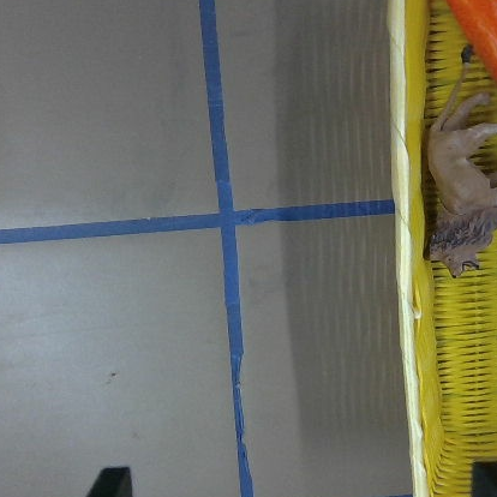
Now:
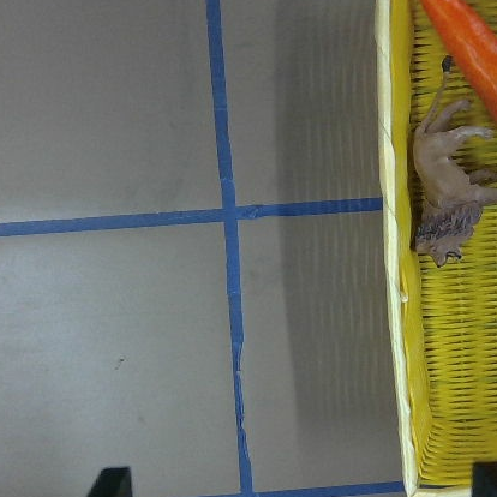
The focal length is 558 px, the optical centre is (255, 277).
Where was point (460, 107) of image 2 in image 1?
[480, 101]
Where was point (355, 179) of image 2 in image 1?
[363, 180]
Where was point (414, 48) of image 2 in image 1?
[430, 35]
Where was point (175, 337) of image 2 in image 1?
[170, 350]
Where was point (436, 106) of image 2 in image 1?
[453, 100]
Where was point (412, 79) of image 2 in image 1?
[427, 70]
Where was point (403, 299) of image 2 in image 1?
[416, 315]
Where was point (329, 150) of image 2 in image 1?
[335, 149]
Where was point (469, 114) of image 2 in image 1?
[490, 109]
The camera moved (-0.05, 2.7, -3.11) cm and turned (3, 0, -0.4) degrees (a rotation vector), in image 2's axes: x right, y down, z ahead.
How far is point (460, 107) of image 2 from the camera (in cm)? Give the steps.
Same point in image 1: (480, 101)
Lens distortion: small
Corrected for the turn = (480, 101) rotated by (-3, 0, 0.4) degrees = (478, 134)
Parallax in y = 134 - 107 = 27 px
Pixels from centre = 134 - 277 = -143 px
Depth = (focal length * move down - pixels from centre * move ahead) / parallax = (558 * 2.7 - (-143) * (-3.11)) / 27 = (1506.6 - 444.73) / 27 = 1061.87 / 27 = 39.3 cm
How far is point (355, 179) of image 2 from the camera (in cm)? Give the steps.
Same point in image 1: (363, 180)
Lens distortion: small
Corrected for the turn = (363, 180) rotated by (-3, 0, 0.4) degrees = (363, 211)
Parallax in y = 211 - 179 = 32 px
Pixels from centre = 211 - 277 = -66 px
Depth = (focal length * move down - pixels from centre * move ahead) / parallax = (558 * 2.7 - (-66) * (-3.11)) / 32 = (1506.6 - 205.26) / 32 = 1301.34 / 32 = 40.7 cm
